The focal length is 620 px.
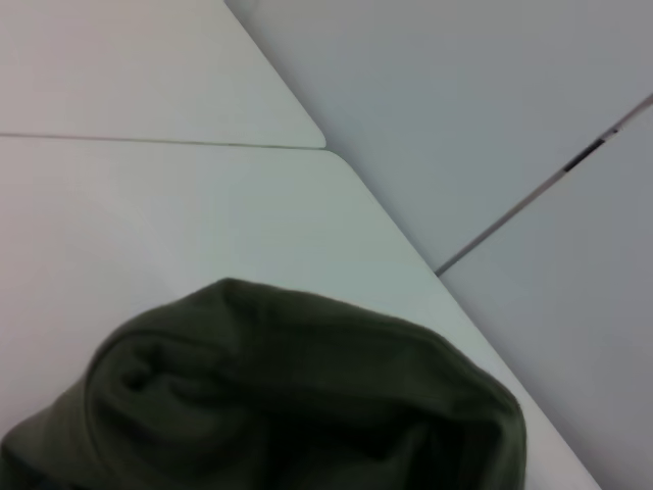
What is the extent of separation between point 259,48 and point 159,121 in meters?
0.289

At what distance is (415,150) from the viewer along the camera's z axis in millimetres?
650

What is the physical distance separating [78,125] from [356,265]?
0.830ft

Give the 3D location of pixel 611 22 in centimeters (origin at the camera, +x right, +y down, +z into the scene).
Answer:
(25.0, -19.4, 53.8)

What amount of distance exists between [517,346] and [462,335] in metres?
0.065

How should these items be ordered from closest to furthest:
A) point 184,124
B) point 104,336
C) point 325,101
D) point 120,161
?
point 104,336 → point 120,161 → point 184,124 → point 325,101

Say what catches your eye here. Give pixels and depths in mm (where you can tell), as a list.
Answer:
- bunched shirt (305, 398)
- table (153, 225): 405 mm

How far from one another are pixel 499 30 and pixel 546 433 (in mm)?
378

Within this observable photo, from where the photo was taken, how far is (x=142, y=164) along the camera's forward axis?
1.437 ft

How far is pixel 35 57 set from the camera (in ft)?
1.433

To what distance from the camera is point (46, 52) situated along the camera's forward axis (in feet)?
1.478

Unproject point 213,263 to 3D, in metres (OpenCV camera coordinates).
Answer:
(-0.071, 0.010, 0.419)

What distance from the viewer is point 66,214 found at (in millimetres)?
360

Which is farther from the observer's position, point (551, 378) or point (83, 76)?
point (551, 378)

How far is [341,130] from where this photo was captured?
69.4 cm

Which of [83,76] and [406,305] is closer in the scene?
[83,76]

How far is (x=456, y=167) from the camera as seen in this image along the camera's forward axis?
630mm

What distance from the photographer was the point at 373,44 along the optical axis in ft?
2.166
